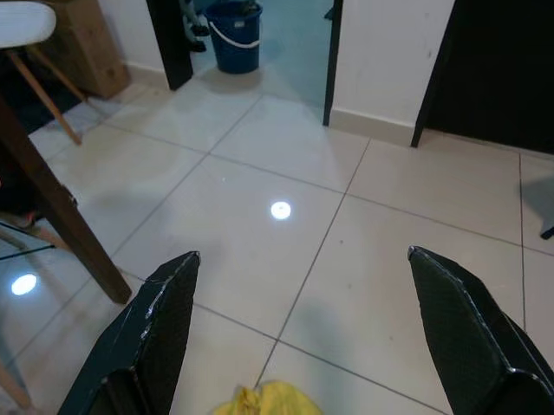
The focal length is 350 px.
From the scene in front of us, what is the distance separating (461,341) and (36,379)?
936 mm

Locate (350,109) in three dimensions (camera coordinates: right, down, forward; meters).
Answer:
(0.257, -0.343, 1.214)

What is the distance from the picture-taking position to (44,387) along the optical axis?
2.422ft

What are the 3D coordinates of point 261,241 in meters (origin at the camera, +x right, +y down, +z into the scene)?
(-0.044, 0.093, 0.967)

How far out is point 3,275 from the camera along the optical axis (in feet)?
2.958

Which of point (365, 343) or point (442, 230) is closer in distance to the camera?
point (365, 343)

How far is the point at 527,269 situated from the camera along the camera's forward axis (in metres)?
0.889

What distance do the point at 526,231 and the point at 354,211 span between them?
0.477m

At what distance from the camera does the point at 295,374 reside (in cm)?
75.3

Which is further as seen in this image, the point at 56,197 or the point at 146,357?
the point at 56,197

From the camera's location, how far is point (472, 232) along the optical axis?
963 millimetres

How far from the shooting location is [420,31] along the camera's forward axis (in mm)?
990

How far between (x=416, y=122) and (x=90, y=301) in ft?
3.589

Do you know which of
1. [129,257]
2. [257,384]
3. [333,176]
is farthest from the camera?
[333,176]

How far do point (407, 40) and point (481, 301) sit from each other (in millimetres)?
1121

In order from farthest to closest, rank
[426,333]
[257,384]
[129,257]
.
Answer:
1. [129,257]
2. [257,384]
3. [426,333]

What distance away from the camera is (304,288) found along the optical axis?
0.877 metres

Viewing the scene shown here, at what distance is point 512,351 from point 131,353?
0.074 m

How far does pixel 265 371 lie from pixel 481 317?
0.765 meters

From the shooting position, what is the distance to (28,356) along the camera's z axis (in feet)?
2.564

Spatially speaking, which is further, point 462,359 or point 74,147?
point 74,147

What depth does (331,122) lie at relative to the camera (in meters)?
1.266

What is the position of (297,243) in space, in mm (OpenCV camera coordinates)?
(56, 99, 959)
